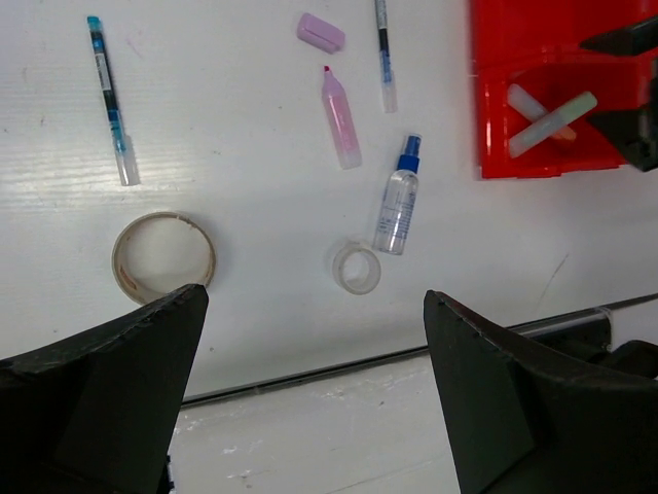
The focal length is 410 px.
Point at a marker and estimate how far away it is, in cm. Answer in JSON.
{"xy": [126, 164], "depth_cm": 36.1}
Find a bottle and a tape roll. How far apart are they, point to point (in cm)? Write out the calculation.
Bottle: at (398, 203), depth: about 43.2 cm
Tape roll: at (162, 252), depth: about 38.0 cm
Difference in the image plane: about 23.7 cm
Depth difference = 43.2 - 38.0 = 5.2 cm
Total distance = sqrt(difference in the image plane^2 + depth difference^2) = sqrt(23.7^2 + 5.2^2) = 24.3 cm
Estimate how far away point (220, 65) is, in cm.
37.7
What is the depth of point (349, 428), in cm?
46.7
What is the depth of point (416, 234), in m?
0.47
